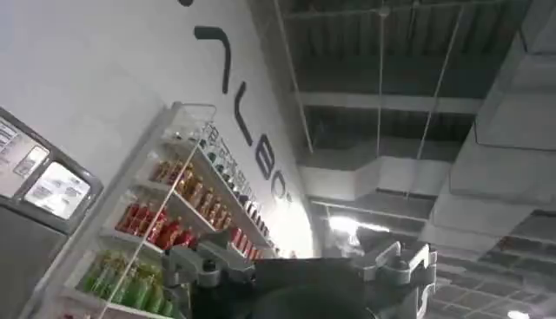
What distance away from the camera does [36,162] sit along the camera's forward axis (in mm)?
517

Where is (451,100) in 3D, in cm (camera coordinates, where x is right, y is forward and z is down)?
(217.5, 365.3, -83.4)

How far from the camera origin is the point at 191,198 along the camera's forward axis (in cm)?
191.6

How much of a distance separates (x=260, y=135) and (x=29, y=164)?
312.8 centimetres

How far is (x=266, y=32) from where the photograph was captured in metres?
3.37

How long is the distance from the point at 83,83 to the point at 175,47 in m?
0.77

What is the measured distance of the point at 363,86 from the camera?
4083mm

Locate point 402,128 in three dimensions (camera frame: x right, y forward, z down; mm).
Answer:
(2070, 4896, -623)

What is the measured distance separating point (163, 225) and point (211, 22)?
1.66m

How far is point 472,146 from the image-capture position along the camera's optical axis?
136.18 inches

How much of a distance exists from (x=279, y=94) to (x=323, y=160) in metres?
1.68

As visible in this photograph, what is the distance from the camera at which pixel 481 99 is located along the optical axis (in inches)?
138.21

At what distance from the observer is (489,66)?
3.75 m

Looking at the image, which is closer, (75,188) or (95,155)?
(75,188)

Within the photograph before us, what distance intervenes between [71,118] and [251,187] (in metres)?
2.32

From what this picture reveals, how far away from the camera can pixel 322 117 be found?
17.852 feet

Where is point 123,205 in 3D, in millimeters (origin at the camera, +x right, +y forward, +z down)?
(-916, 1662, 236)

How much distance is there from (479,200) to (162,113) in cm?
446.8

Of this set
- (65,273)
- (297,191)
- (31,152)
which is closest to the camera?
(31,152)

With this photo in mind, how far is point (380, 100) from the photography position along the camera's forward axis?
3996mm

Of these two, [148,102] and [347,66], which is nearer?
[148,102]

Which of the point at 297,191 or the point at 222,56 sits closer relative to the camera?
the point at 222,56

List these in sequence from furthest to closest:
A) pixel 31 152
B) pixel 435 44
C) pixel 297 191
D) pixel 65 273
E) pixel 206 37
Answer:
pixel 297 191 → pixel 435 44 → pixel 206 37 → pixel 65 273 → pixel 31 152
